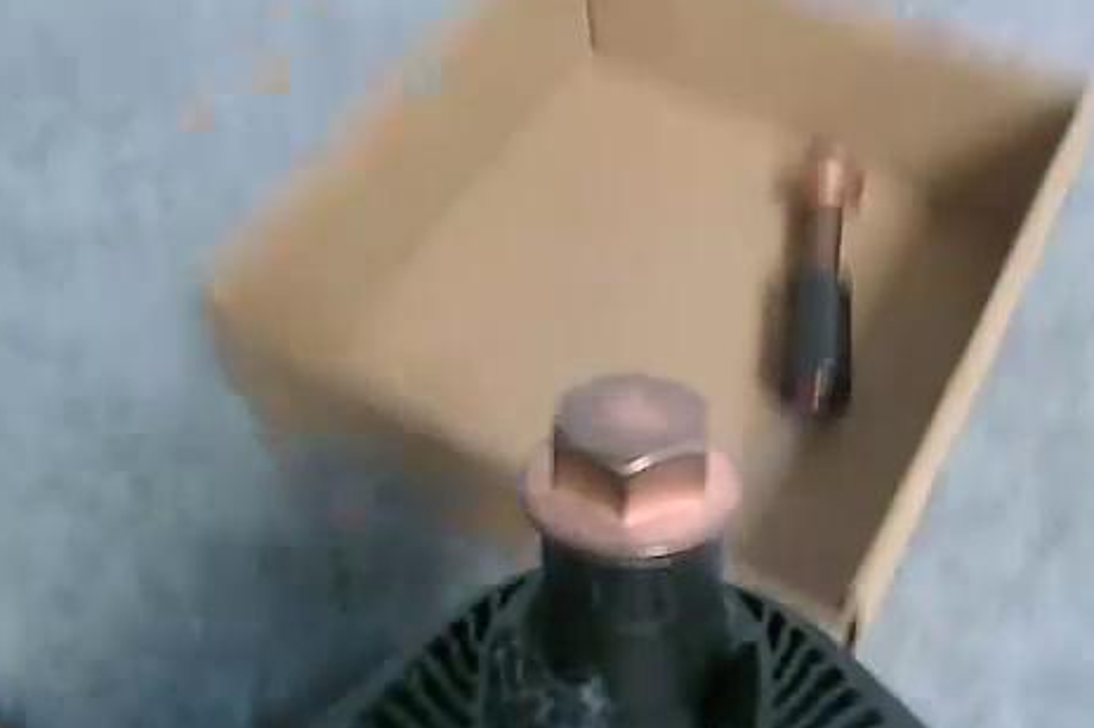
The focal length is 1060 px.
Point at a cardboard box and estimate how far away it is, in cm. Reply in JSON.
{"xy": [555, 217], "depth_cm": 29.6}
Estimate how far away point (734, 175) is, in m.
0.308
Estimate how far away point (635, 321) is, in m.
0.279
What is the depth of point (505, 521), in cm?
23.0
